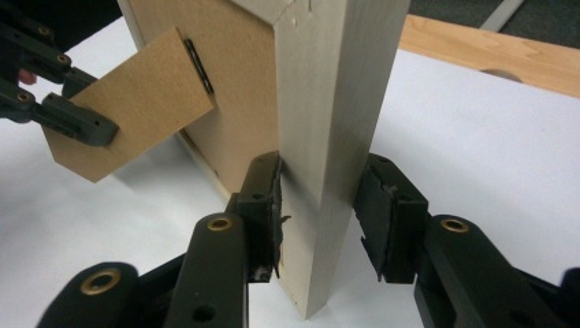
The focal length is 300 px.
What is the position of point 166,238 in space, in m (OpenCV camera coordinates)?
(-0.102, 0.062, 0.246)

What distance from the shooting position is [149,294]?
0.061 m

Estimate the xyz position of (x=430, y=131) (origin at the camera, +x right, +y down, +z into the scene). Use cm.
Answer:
(12.3, -2.8, 25.8)

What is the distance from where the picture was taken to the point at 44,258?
25.7 centimetres

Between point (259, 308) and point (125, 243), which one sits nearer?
point (259, 308)

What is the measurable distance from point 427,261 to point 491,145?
0.720 ft

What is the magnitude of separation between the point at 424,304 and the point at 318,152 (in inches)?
1.71

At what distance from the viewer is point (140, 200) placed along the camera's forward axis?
0.274m

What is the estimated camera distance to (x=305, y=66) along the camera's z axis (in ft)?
0.223

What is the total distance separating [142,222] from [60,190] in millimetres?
113

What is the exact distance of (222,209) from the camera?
25.1cm

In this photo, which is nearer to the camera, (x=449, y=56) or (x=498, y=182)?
(x=498, y=182)

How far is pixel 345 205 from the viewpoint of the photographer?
0.100 metres

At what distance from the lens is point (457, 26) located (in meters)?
0.360

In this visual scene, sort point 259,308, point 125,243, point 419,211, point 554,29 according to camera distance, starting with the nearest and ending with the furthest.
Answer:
point 419,211, point 259,308, point 125,243, point 554,29

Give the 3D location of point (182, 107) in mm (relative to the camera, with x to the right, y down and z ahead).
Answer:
(-68, -36, 190)

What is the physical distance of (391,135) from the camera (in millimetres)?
263

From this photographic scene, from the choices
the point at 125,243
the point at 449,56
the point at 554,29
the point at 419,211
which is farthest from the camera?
the point at 554,29

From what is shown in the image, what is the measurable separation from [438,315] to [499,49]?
366mm

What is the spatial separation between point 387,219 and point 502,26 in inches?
61.24

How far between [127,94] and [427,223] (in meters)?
0.193

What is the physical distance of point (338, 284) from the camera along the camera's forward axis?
0.663ft

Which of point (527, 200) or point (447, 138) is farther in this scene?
point (447, 138)
